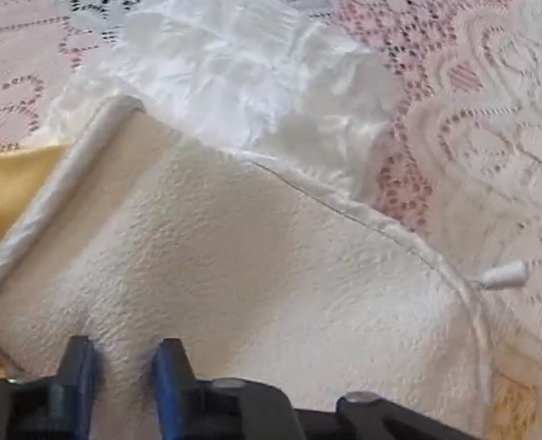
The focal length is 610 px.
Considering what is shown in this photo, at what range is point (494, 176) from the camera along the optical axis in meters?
0.25

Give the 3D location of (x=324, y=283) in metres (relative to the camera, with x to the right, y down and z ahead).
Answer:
(0.016, 0.019, 0.184)

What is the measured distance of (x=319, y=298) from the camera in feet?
0.58

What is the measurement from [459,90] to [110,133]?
17.0 centimetres

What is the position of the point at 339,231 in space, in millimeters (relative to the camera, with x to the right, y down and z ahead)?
(22, 4, 199)

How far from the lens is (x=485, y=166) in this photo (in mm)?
256

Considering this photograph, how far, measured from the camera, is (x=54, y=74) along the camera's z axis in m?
0.26

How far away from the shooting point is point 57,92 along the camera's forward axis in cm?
25.1

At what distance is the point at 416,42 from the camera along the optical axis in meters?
0.29

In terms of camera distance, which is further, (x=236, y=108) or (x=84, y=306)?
(x=236, y=108)

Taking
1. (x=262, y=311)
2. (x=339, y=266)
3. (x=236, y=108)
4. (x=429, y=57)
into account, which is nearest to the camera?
(x=262, y=311)

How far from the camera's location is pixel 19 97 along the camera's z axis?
0.25 metres

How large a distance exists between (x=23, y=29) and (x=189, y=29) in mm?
94

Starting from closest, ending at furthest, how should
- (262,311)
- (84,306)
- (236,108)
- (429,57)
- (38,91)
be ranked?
(84,306) < (262,311) < (236,108) < (38,91) < (429,57)

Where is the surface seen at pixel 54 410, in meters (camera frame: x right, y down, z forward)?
(-0.034, 0.031, 0.092)

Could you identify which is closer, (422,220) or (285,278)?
(285,278)

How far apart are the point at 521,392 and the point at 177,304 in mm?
138

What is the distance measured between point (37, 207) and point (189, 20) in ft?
0.35

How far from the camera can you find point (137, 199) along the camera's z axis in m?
0.17

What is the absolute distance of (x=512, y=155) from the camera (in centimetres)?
26.1

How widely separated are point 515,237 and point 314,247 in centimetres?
10.0

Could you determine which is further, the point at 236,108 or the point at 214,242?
the point at 236,108

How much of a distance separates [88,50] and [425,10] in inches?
6.69
